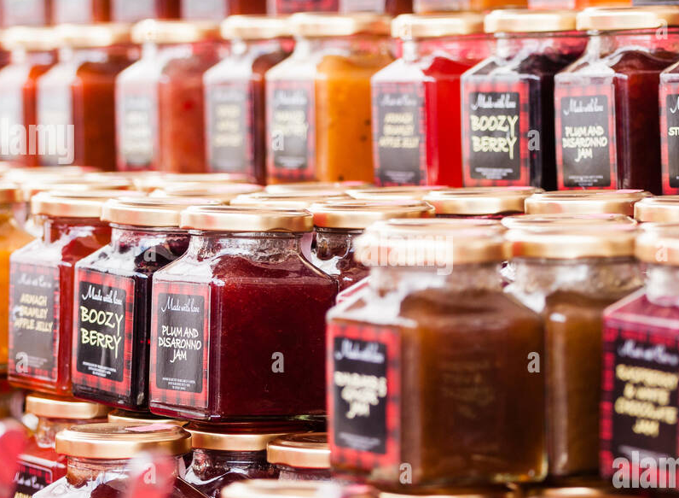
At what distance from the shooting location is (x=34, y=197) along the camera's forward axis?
2.23 m

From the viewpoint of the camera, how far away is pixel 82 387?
2059 mm

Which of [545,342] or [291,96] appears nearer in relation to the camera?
[545,342]

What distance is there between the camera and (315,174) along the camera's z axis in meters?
2.48

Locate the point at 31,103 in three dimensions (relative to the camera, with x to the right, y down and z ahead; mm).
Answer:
(-651, -307, 3161)

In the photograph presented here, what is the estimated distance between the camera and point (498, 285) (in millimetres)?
1527

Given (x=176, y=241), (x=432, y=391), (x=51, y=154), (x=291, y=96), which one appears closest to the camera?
(x=432, y=391)

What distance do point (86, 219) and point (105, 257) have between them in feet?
0.44

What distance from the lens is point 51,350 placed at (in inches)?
84.8

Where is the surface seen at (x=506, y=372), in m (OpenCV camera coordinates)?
(0.17, 0.12, 1.47)

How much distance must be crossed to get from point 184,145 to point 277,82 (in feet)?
1.11

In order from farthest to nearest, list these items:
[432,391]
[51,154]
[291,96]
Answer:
[51,154] > [291,96] > [432,391]

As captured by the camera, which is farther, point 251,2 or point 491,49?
point 251,2

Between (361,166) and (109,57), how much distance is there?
2.67 ft

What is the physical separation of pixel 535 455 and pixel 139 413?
715 millimetres

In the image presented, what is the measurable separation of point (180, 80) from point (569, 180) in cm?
96

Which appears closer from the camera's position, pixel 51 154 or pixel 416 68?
pixel 416 68

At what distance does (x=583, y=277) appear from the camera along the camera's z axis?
154 centimetres

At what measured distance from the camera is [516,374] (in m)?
1.48

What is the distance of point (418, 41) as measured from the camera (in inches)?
92.0

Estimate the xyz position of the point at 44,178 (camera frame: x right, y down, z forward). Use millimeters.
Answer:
(-511, -122, 2586)

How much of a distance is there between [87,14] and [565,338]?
1.98 meters

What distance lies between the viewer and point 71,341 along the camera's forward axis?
7.03ft
